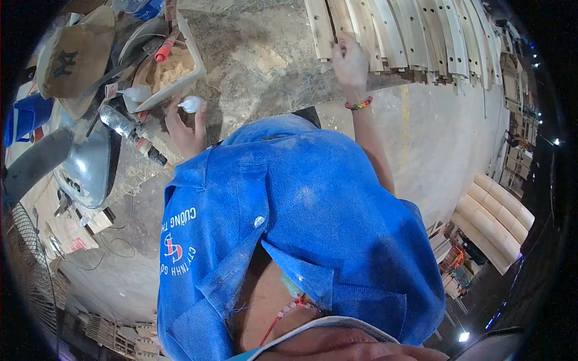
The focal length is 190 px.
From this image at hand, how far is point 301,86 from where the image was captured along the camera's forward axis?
361 millimetres

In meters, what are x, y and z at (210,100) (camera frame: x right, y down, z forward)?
(-0.153, -0.178, 0.337)

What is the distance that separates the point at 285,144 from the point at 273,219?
0.257 feet

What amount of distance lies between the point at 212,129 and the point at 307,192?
295 millimetres

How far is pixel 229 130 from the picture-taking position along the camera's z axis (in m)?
0.369

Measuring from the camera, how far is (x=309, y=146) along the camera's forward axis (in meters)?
0.178

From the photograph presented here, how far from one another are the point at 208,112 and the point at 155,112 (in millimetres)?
128

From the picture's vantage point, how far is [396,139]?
1.556 m

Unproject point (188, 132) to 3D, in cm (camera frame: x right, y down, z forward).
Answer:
(-18.1, -10.0, 30.8)

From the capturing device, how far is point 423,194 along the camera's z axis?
6.587 ft

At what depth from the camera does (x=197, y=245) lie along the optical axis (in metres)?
0.151

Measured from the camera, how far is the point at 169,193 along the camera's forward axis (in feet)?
0.622

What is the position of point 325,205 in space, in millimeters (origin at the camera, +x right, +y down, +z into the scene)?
(36, 18, 156)

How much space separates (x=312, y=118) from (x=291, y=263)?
45.2 cm

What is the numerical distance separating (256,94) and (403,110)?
1696 millimetres

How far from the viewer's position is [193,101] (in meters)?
0.280

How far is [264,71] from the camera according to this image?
331 millimetres
